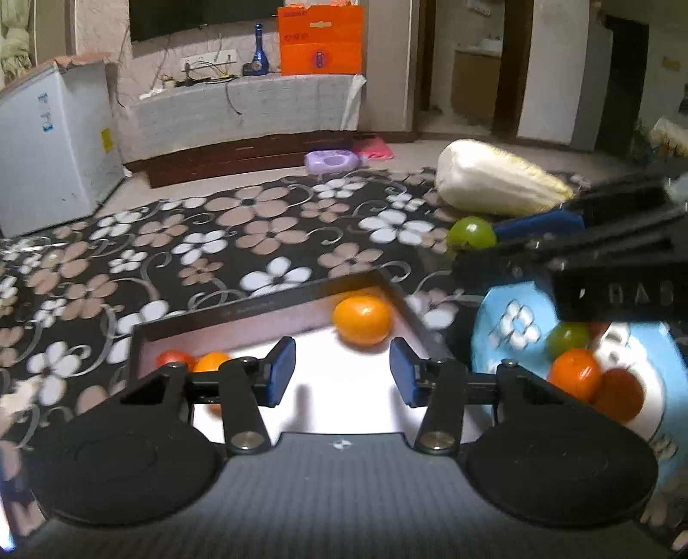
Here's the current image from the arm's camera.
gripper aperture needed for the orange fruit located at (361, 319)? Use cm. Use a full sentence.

The breadth of the orange fruit located at (361, 319) is about 3.9 cm.

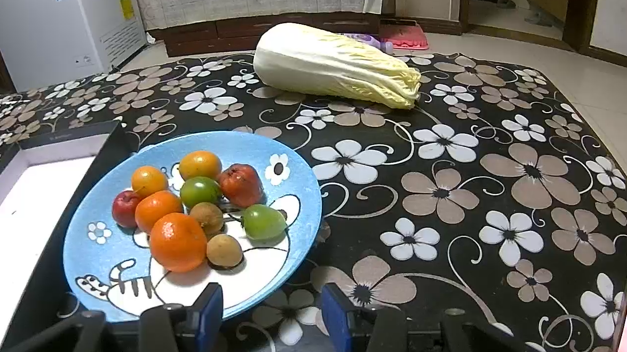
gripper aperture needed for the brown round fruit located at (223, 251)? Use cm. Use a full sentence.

The breadth of the brown round fruit located at (223, 251) is about 2.5 cm.

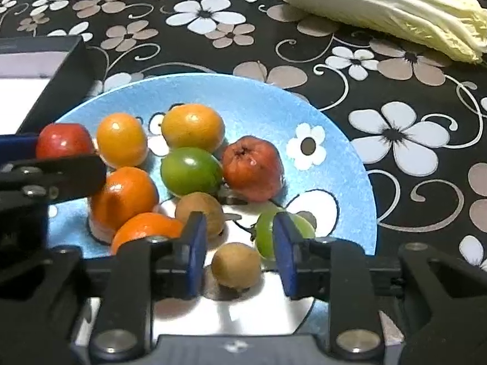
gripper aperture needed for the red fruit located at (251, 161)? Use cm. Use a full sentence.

The breadth of the red fruit located at (251, 161) is about 3.2 cm.

